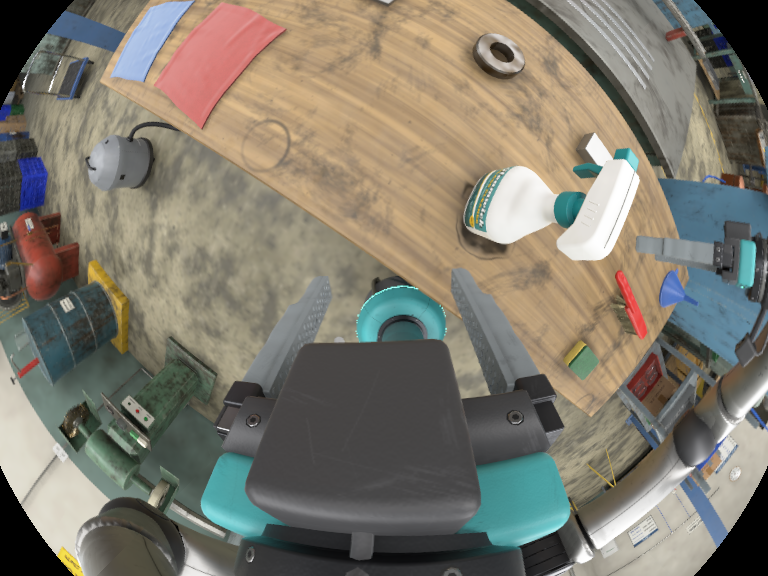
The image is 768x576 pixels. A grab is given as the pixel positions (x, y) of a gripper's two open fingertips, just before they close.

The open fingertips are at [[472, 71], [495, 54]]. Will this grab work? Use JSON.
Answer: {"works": true}

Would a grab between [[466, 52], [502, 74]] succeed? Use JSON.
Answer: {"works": false, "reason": "finger_hits_object"}

